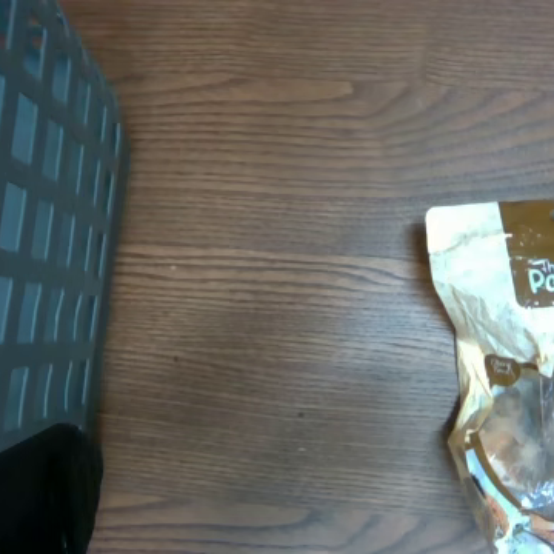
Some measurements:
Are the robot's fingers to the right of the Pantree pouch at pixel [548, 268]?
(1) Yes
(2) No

2

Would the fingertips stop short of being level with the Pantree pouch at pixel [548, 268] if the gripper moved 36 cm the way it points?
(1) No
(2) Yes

1

